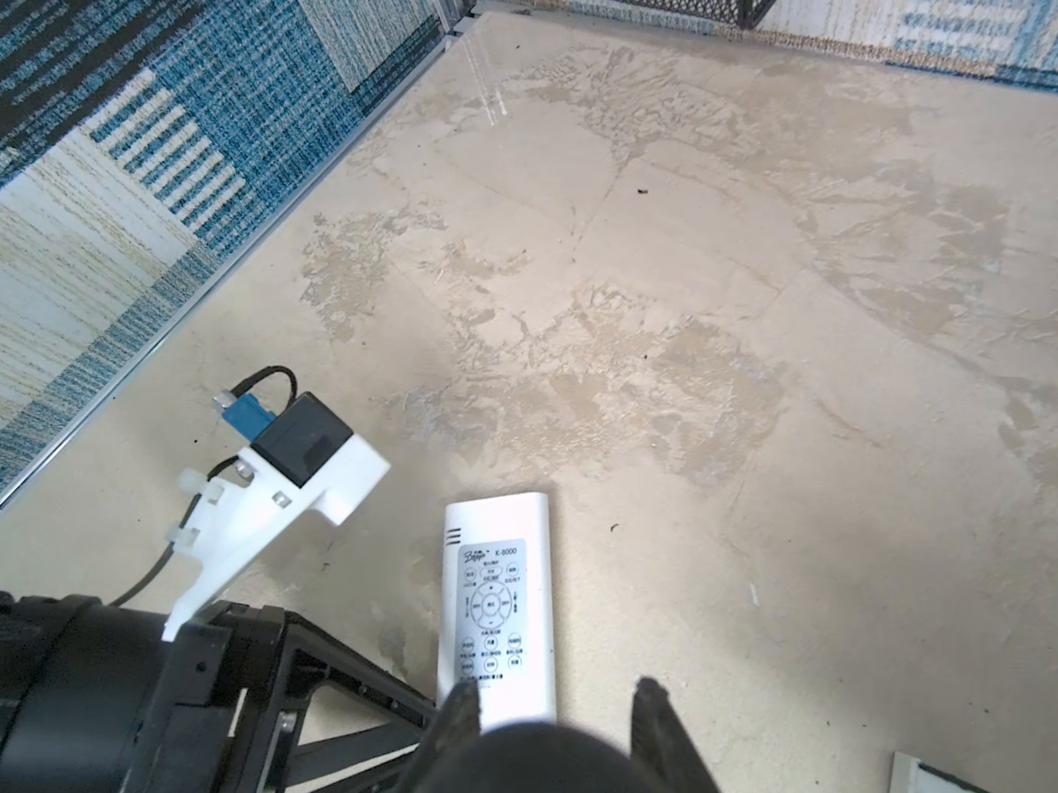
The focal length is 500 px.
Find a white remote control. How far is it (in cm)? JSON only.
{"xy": [496, 611], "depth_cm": 22.9}
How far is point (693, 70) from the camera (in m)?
0.377
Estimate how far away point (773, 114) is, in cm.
33.6
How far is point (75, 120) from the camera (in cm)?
37.8
